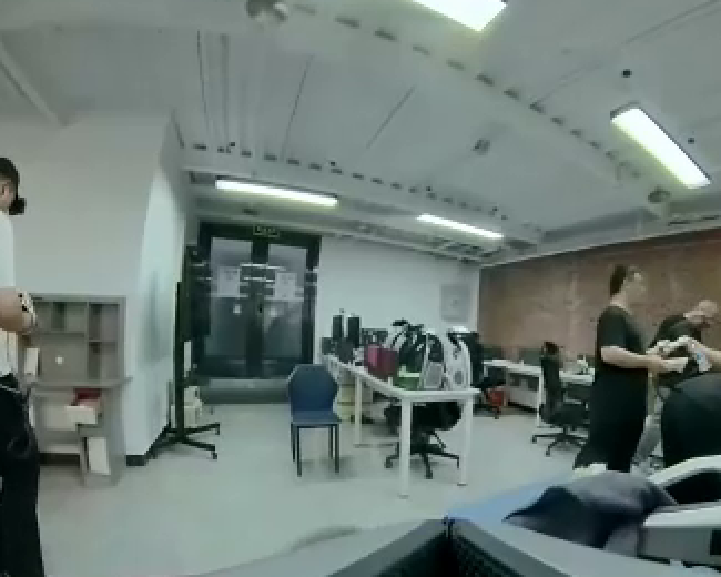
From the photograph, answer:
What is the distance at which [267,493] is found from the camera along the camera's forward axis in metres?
2.131

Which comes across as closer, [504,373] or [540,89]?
[540,89]

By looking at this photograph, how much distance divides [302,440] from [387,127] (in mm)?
3128

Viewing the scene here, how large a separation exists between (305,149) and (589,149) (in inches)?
107.65

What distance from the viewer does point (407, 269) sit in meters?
6.051

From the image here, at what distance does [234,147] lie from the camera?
11.651ft

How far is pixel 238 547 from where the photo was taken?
4.895 ft

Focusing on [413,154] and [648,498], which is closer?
[648,498]

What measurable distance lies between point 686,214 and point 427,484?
13.585 ft

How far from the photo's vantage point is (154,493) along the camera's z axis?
78.55 inches

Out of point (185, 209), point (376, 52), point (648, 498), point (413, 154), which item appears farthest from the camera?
point (185, 209)

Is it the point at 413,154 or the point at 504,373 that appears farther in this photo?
the point at 504,373

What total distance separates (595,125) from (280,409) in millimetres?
4910

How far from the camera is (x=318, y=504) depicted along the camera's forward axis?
6.492 ft

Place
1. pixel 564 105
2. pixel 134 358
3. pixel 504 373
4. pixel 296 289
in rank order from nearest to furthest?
1. pixel 564 105
2. pixel 134 358
3. pixel 504 373
4. pixel 296 289

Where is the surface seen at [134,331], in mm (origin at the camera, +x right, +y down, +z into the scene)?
(-1814, 276, 2562)

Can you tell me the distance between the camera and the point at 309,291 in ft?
18.809

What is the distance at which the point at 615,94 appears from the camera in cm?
188.5

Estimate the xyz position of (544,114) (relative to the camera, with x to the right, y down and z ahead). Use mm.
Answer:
(1379, -1467, 2362)

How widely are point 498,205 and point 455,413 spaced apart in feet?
9.905

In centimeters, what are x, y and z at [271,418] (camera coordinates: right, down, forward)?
(-118.2, 160.8, 414.3)

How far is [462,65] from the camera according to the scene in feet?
6.887

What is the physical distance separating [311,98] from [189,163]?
5.277ft
